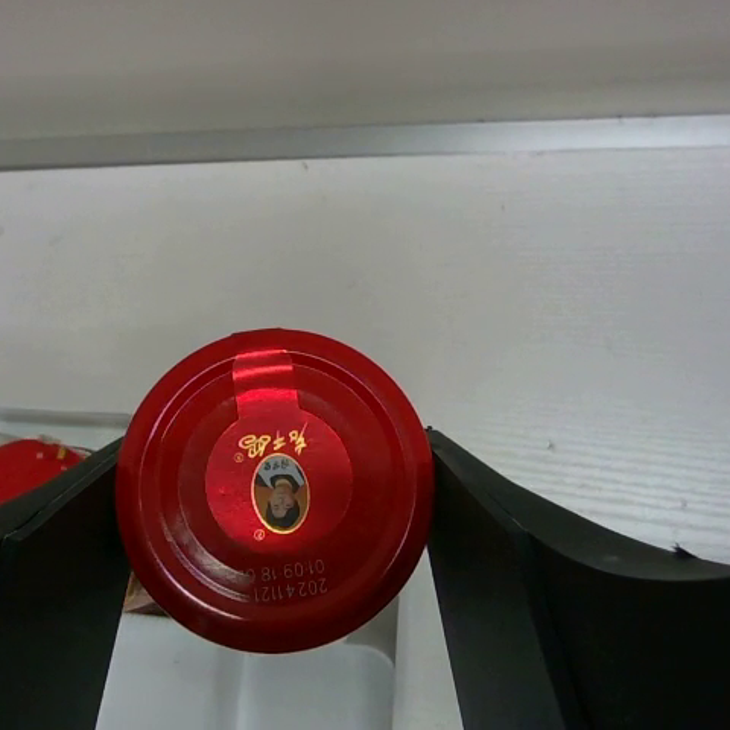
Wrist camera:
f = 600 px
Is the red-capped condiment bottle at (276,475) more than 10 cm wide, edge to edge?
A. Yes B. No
B. No
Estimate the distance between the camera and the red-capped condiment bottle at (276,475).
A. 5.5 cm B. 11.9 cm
B. 11.9 cm
